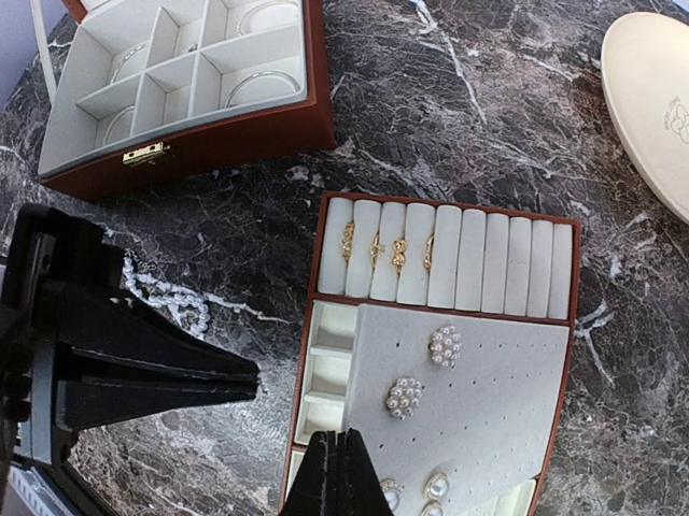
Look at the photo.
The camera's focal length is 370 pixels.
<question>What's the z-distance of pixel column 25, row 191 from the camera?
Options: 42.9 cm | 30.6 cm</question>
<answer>30.6 cm</answer>
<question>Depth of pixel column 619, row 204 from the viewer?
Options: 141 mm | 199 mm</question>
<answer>199 mm</answer>
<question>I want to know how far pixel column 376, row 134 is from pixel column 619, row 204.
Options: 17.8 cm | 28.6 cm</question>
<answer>17.8 cm</answer>
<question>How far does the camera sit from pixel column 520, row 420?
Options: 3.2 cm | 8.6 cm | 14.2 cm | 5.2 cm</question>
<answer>14.2 cm</answer>
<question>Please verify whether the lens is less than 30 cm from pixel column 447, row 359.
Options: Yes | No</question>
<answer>Yes</answer>
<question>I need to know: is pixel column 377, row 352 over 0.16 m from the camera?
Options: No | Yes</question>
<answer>No</answer>
